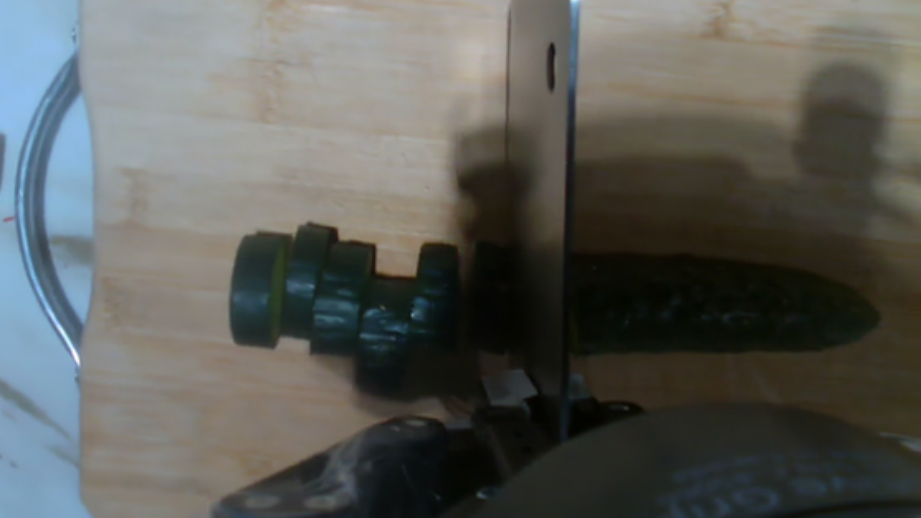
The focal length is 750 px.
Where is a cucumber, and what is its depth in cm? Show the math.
Location: (257, 278)
Endpoints: (251, 344), (264, 234)
Size in the image = √((264 − 251)² + (344 − 234)²) = 111 px
Real size ≈ 3.5 cm
Distance = focal length × real size / size in the image = 750 × 3.5 / 111 = 23.6 cm
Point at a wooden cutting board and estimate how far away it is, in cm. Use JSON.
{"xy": [295, 40], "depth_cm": 24.2}
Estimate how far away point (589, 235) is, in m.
0.25
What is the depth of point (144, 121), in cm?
25.0
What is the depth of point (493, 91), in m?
0.24
